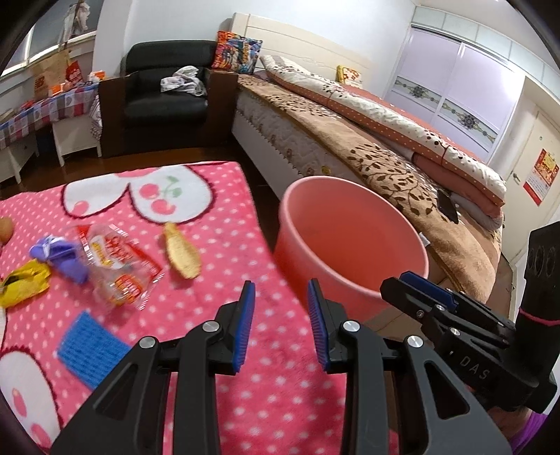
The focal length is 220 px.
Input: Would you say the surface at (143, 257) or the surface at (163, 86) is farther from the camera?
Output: The surface at (163, 86).
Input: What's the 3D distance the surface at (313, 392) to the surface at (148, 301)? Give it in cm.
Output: 16.4 cm.
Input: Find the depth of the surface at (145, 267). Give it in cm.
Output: 16.3 cm.
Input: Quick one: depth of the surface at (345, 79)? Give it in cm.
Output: 181.2 cm.
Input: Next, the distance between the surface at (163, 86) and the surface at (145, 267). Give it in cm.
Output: 147.6 cm.
